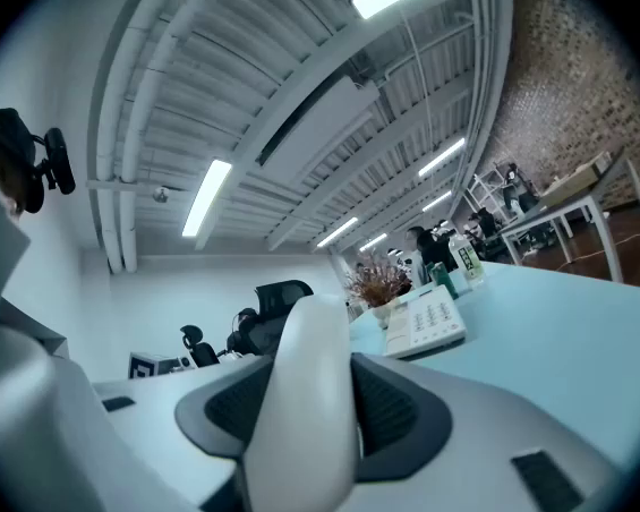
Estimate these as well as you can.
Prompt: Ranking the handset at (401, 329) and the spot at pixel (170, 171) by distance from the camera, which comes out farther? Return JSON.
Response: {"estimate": "spot at pixel (170, 171)"}

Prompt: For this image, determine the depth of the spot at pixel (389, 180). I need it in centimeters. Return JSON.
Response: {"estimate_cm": 360.3}

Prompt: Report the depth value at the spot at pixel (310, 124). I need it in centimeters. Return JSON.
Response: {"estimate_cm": 157.6}

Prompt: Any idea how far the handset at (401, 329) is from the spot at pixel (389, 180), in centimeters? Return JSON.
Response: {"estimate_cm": 401.3}

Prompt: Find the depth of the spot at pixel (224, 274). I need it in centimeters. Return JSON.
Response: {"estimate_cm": 278.2}

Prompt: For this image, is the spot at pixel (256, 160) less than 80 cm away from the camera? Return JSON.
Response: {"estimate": false}

